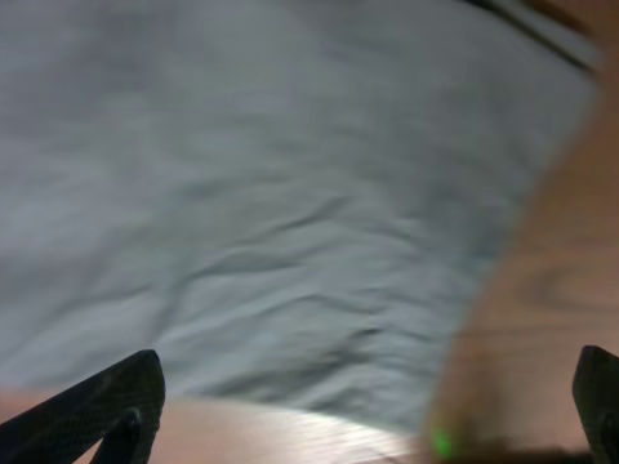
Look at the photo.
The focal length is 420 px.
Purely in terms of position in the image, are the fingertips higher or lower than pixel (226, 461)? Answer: higher
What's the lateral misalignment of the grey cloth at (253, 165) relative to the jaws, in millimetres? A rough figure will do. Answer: left by 69
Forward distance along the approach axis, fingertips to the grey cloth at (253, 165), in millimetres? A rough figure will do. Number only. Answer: 177
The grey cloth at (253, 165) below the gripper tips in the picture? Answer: no
